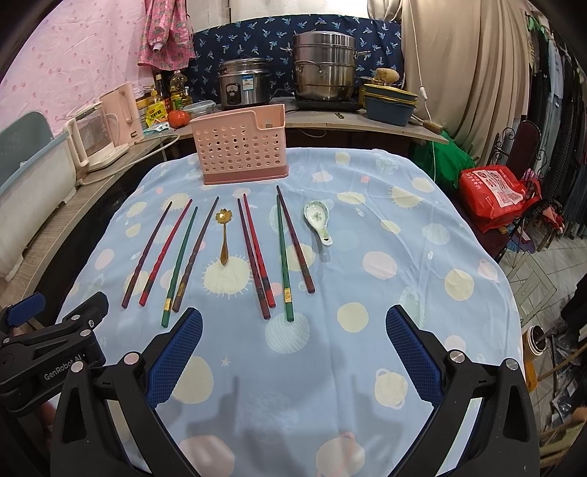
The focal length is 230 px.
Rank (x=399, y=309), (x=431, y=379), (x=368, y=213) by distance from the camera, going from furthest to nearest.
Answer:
(x=368, y=213) → (x=399, y=309) → (x=431, y=379)

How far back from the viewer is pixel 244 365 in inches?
7.72

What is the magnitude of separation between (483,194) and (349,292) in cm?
89.7

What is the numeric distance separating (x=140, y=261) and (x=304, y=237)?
0.257 metres

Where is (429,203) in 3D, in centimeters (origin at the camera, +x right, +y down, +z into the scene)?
(23.3, -7.5, 34.3)

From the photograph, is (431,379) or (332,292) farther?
(332,292)

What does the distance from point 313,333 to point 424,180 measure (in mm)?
397

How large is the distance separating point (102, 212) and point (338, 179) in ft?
2.393

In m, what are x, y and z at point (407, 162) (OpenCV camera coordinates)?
(0.260, -0.197, 0.458)

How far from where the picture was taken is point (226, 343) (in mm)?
213

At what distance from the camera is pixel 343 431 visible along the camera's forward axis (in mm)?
145

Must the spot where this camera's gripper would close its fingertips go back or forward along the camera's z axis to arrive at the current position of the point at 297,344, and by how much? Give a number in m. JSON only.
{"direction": "forward", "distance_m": 0.082}

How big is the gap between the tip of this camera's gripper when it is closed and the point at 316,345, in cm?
10.2

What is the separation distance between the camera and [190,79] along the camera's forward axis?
98.1 cm

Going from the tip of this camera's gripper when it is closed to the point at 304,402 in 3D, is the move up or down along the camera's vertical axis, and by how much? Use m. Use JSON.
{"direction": "down", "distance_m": 0.102}

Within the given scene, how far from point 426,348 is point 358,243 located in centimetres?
24.0

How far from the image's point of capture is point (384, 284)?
0.254 meters

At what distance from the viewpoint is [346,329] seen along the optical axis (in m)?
0.220

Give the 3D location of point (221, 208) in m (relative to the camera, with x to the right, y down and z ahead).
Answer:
(-0.130, -0.068, 0.381)

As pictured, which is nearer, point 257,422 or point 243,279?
point 257,422

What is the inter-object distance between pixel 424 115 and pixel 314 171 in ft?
3.014

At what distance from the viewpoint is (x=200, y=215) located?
370 millimetres

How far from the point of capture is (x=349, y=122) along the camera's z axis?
708mm

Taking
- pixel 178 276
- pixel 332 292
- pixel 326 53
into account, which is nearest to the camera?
pixel 332 292

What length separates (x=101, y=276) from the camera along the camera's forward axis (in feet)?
0.888

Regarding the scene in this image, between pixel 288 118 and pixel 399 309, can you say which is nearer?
pixel 399 309

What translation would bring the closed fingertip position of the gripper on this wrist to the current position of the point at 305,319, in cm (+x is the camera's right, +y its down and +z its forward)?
(0.9, 3.9, 10.2)
